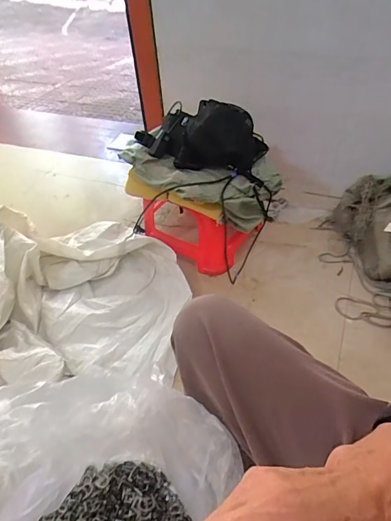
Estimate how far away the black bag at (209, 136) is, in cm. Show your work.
Endpoints: (134, 137), (268, 146)
Physical span ~ 33.5 cm
Apparent span = sqrt((268 - 134)**2 + (146 - 137)**2) = 134 px
Focal length ~ 380 px
Depth = focal length * physical span / apparent span = 380 * 33.5 / 134 = 95.0 cm
